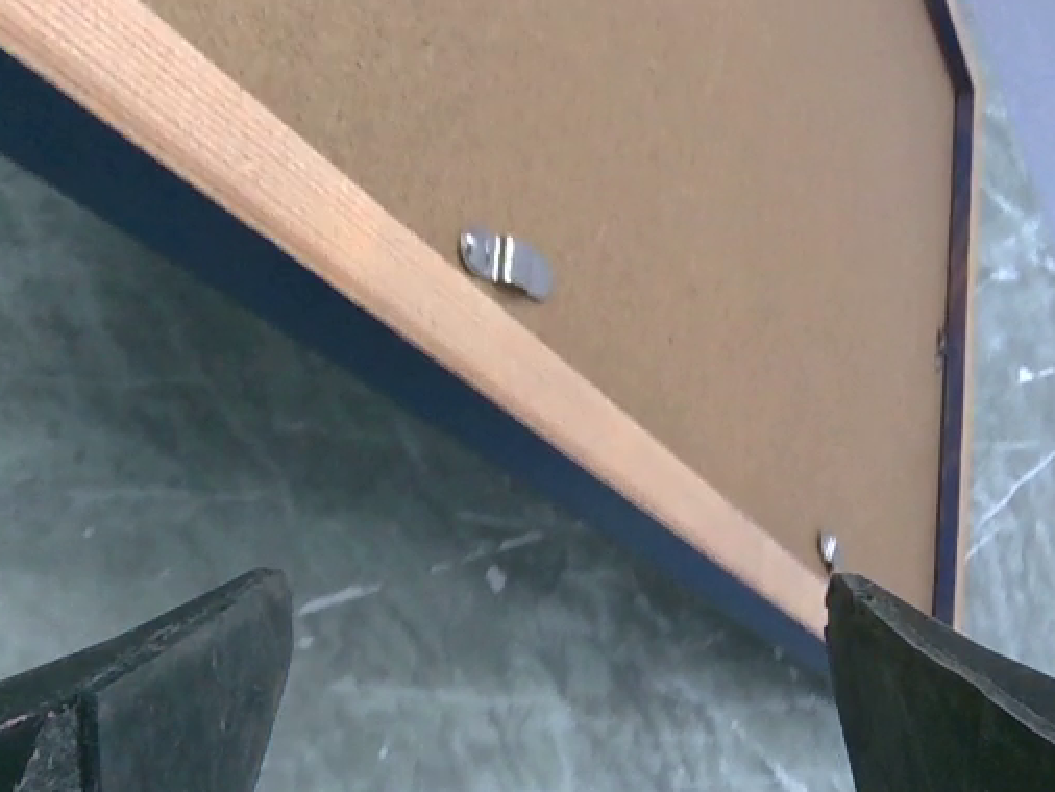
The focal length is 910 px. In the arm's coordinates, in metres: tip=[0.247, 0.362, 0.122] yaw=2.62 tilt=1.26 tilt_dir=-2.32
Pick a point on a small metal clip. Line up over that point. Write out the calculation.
Small metal clip: pixel (503, 259)
Spot straight below the gripper: (322, 663)
Gap right in the image ≈ -0.015 m, after correcting for the viewing angle (in raw pixels, the point is right of the landing spot)
Gap up in the image ≈ 0.056 m
Image right, in the arm's axes = (cos(yaw), sin(yaw)) = (cos(2.62), sin(2.62)) = (-0.867, 0.498)
Image up, in the arm's axes = (-sin(yaw), cos(yaw)) = (-0.498, -0.867)
Move = gap right × image right + gap up × image up = -0.015 × (-0.867, 0.498) + 0.056 × (-0.498, -0.867) = (-0.015, -0.056) m
Target = tip + move = (0.247, 0.362) + (-0.015, -0.056) = (0.232, 0.306) m
Length of the move = √((-0.015)² + (-0.056)²) = 0.058 m
Lined up already (within 0.02 m)? 0.058 ≥ 0.02, so no
